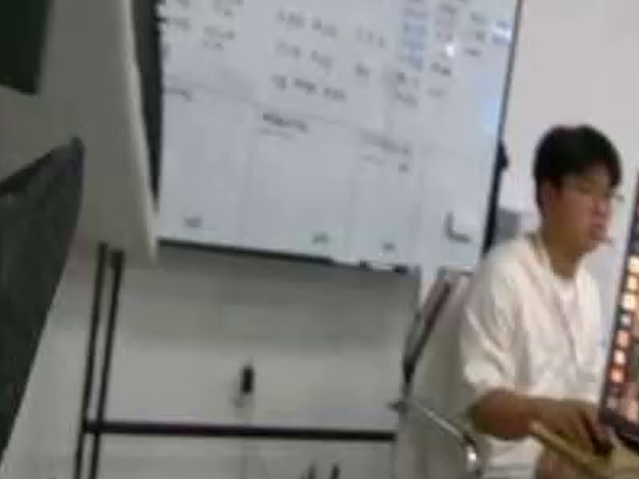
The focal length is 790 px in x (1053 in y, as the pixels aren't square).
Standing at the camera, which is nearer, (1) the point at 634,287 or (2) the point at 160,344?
(1) the point at 634,287

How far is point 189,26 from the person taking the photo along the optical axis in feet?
8.496

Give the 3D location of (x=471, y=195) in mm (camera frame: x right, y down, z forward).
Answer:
(638, -141, 3269)

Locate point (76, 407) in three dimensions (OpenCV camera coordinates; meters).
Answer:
(-0.853, 0.439, 2.769)

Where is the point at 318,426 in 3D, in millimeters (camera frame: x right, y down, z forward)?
(-2, 572, 3249)

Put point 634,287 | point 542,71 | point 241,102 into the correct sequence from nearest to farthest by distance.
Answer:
1. point 634,287
2. point 241,102
3. point 542,71

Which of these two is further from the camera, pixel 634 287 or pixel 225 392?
pixel 225 392

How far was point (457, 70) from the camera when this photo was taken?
3.126m

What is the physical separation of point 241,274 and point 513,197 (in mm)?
1240

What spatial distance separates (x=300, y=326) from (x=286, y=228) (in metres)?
0.395

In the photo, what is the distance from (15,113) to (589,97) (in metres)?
2.651

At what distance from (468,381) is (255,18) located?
4.000ft

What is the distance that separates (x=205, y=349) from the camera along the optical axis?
2966 millimetres

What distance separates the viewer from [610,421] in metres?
1.451

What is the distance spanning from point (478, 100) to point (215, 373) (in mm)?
1339

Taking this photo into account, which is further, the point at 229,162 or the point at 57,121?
the point at 229,162

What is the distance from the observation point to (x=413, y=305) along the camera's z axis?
3.352m

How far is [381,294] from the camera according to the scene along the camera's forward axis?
3.285 metres

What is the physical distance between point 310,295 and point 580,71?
1.453 meters

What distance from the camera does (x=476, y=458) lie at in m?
2.046

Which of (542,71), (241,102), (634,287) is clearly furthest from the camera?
(542,71)

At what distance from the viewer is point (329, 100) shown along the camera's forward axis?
2883 mm

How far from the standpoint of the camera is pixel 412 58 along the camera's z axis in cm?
301.9
